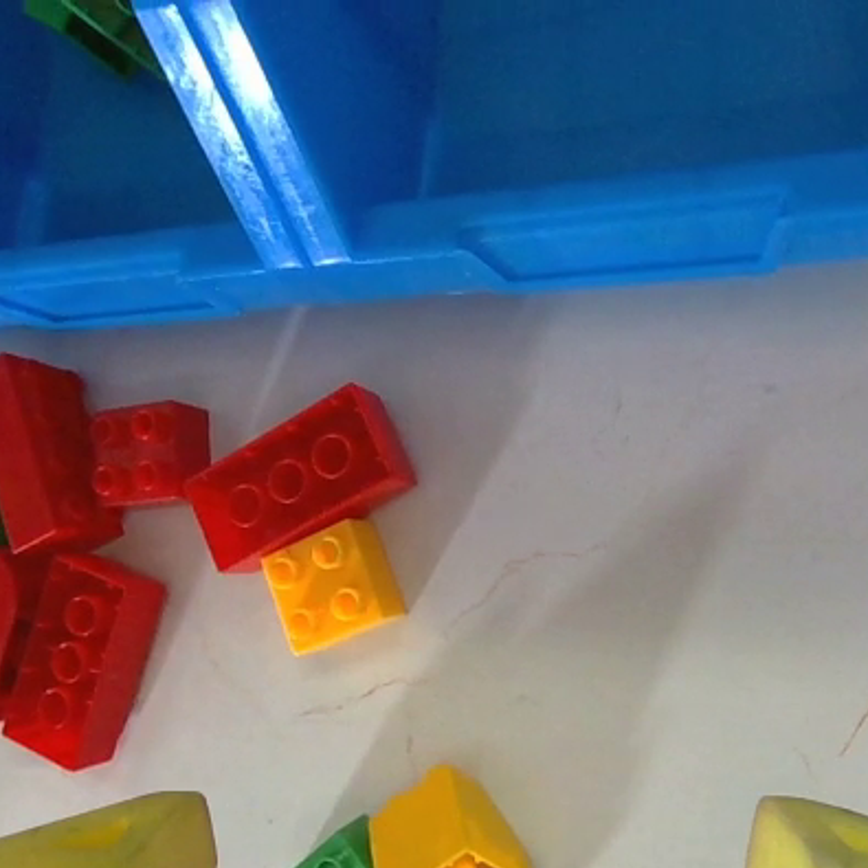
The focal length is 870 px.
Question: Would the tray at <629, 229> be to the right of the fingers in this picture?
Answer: yep

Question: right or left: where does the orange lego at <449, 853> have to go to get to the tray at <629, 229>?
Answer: right

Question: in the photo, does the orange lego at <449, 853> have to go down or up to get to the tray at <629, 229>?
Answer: up

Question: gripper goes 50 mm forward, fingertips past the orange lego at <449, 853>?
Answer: nope

